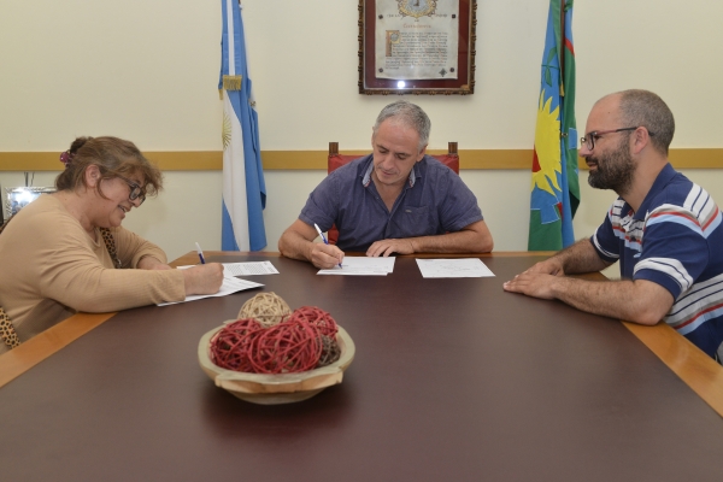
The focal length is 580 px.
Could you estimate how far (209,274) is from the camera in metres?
1.63

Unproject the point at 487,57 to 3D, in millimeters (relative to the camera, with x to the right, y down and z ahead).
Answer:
(742, -1083, 3424)

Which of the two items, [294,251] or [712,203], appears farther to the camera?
[294,251]

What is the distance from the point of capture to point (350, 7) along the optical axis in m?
3.40

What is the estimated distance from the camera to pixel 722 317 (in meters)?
1.57

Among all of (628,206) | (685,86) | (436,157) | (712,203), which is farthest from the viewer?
(685,86)

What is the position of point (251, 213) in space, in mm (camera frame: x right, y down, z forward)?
(-646, -159, 3404)

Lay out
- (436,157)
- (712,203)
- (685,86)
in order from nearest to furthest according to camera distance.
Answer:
(712,203) < (436,157) < (685,86)

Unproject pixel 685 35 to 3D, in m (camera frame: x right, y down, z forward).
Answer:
(1.89, -1.20, 3.39)

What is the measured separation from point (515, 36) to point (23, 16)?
2.92 metres

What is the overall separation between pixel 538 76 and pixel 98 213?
2.64 meters

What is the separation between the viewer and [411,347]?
4.05ft

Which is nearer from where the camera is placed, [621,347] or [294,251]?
[621,347]

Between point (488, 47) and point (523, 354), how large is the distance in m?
2.64

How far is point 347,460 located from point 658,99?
147 cm

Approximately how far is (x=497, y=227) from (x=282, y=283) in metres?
2.17

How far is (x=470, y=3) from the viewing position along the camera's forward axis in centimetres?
333

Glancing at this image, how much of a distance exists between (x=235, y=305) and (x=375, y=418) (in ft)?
2.35

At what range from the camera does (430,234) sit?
8.42 feet

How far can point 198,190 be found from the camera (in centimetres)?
364

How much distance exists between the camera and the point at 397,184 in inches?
99.1

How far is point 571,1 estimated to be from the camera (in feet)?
10.2

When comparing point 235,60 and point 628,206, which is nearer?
point 628,206
